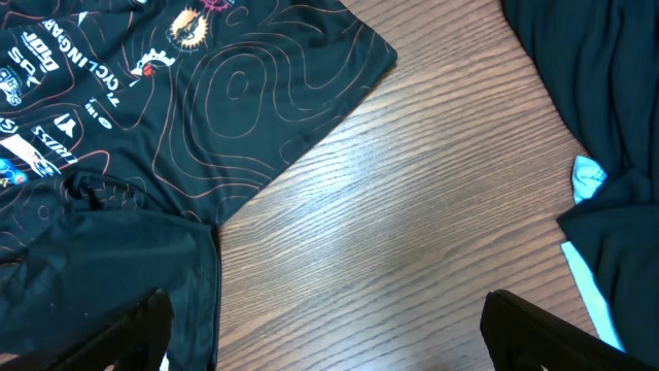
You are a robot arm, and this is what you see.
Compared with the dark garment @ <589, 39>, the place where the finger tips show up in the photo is lower.
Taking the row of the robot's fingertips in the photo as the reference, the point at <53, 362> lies below it.
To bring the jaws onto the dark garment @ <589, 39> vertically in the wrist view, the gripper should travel 0.066m up.
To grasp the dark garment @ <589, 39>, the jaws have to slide right.
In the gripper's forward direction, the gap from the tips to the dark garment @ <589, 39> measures 0.231m.
